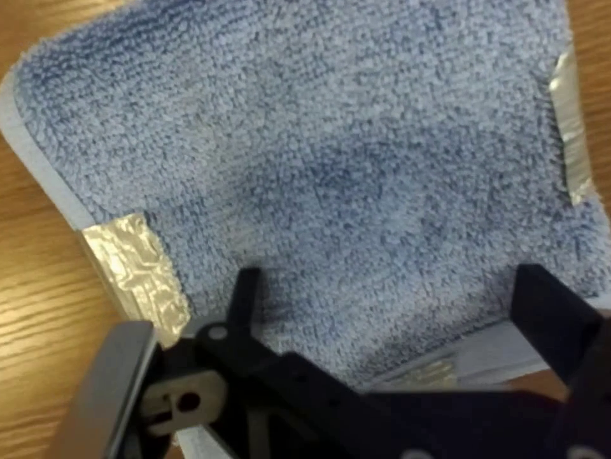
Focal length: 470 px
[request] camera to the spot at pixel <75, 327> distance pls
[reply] It's 0.182 m away.
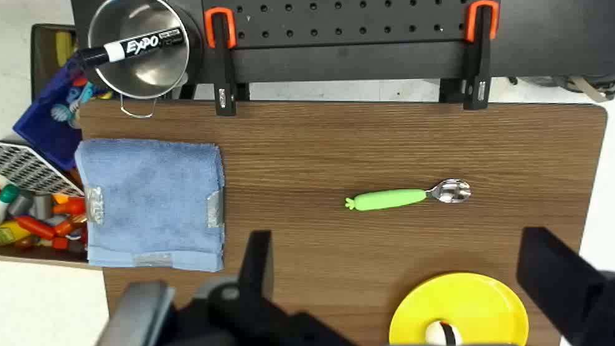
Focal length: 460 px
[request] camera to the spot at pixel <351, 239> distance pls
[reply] It's 0.579 m away.
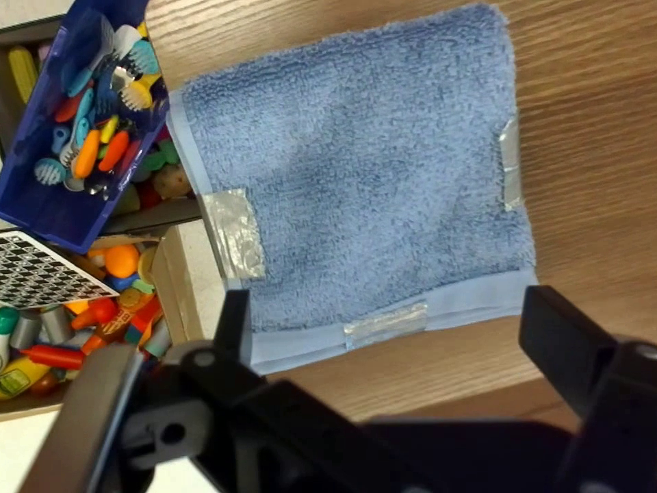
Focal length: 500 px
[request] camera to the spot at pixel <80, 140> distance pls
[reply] It's 0.661 m away.
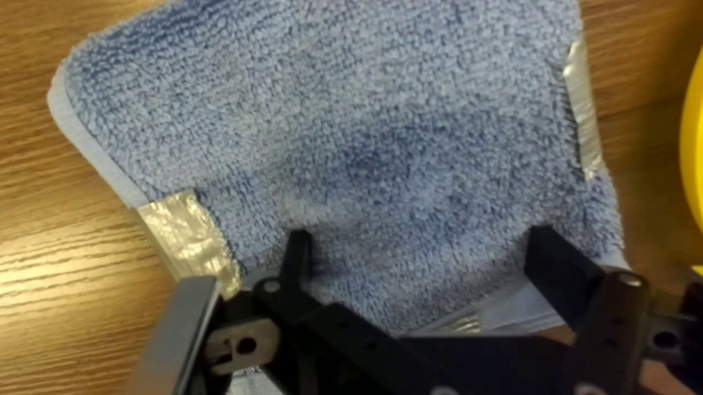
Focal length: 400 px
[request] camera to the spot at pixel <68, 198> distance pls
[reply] It's 0.163 m away.
